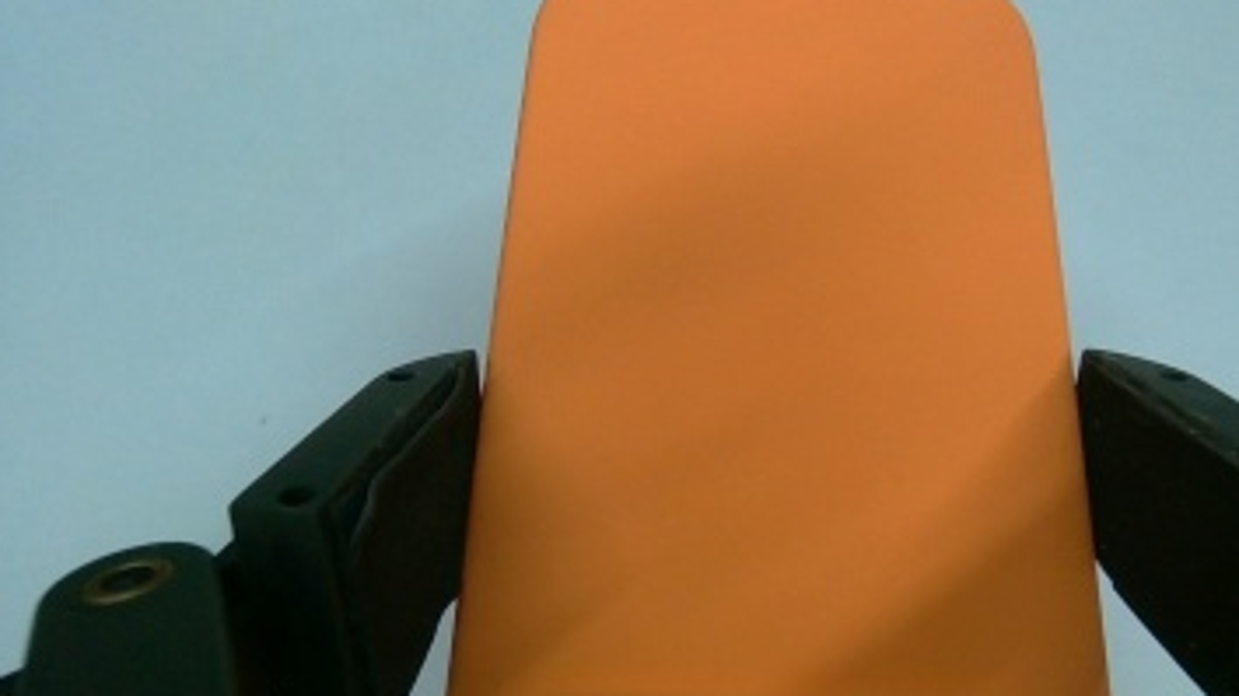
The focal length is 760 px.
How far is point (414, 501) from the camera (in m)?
0.08
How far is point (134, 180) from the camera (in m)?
0.20
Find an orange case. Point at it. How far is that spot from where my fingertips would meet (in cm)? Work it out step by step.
Where the fingertips would meet: at (795, 408), depth ≈ 11.2 cm
Orange case: at (782, 596), depth ≈ 8.2 cm
Ahead = object depth − fingertip depth = 8.2 − 11.2 = -3.0 cm
Right of the fingertips ≈ -0.4 cm
Down from the fingertips ≈ 2.0 cm
Total distance = √(ahead² + right² + down²) = √((-3.0)² + (-0.4)² + 2.0²) = 3.6 cm
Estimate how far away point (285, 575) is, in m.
0.07
